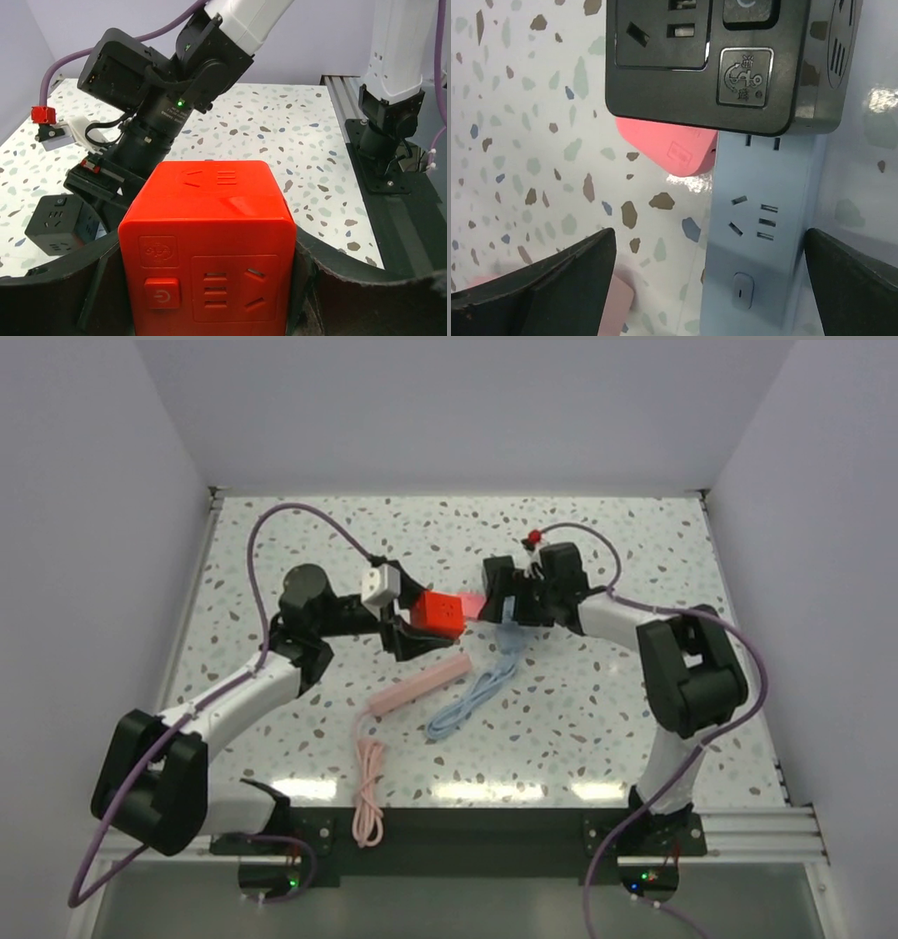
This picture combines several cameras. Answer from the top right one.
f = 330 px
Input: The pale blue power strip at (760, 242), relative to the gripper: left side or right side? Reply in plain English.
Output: With the gripper as reference, the pale blue power strip at (760, 242) sits to the right.
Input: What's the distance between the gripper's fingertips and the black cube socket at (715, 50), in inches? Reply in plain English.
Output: Distance from the claw tips to the black cube socket at (715, 50) is estimated at 3.5 inches.
